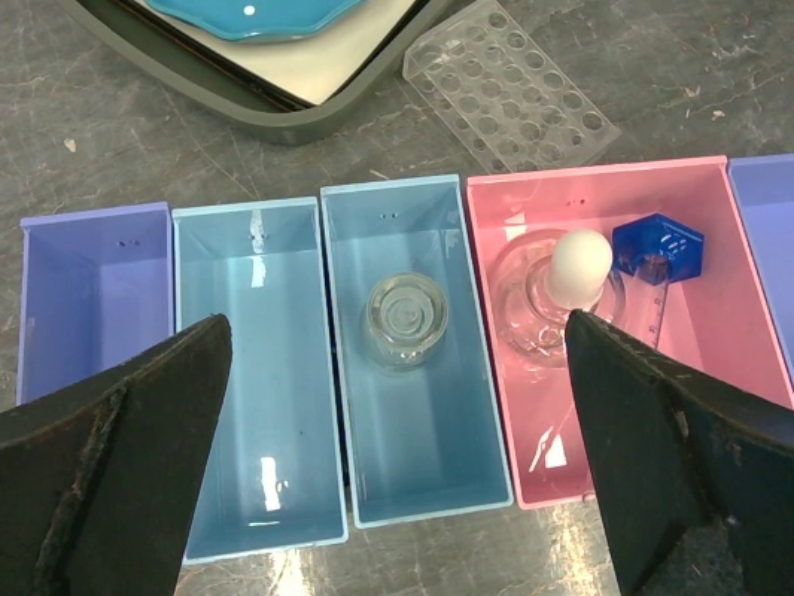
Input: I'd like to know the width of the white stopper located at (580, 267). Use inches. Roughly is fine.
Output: 1 inch
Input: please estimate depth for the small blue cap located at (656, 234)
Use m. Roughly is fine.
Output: 0.34 metres
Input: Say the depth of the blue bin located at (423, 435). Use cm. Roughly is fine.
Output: 34 centimetres
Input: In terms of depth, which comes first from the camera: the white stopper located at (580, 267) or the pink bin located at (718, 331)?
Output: the white stopper
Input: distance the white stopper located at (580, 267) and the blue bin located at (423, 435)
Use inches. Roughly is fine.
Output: 6 inches
